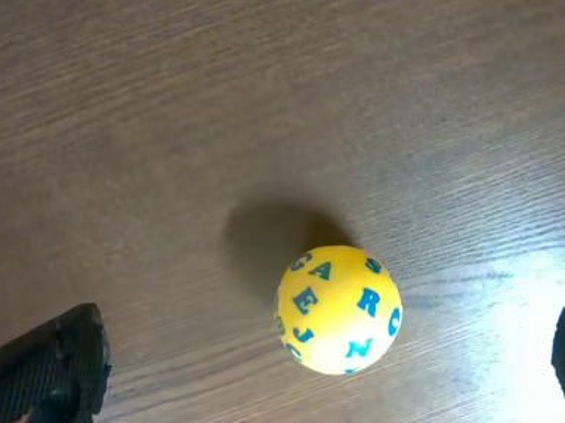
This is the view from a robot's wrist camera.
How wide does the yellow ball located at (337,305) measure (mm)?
63
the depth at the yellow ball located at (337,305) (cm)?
22.7
